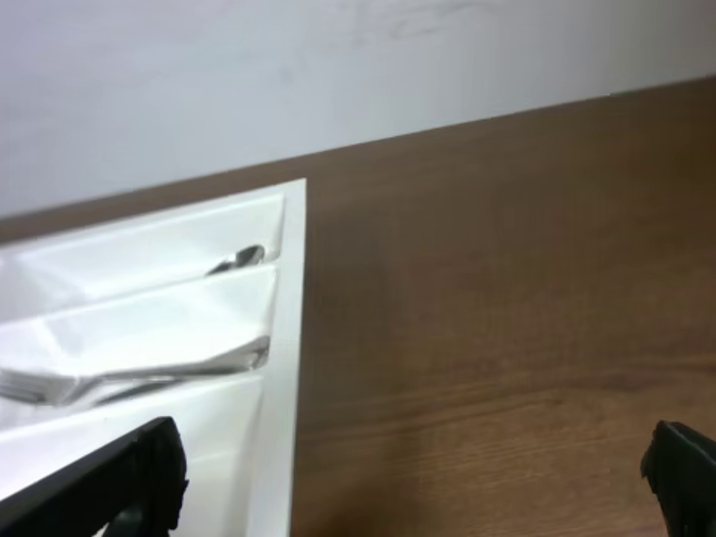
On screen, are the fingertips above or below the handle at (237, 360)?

In the picture, the fingertips are below the handle at (237, 360).

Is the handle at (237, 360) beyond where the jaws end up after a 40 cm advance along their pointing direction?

no

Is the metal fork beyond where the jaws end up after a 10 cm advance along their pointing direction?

yes

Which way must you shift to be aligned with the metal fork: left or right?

Left!

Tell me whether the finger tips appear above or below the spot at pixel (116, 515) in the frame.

In the frame, the finger tips are above the spot at pixel (116, 515).

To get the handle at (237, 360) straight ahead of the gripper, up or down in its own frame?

The gripper should go down.

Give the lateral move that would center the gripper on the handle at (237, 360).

Close to 12.6 cm to the left.

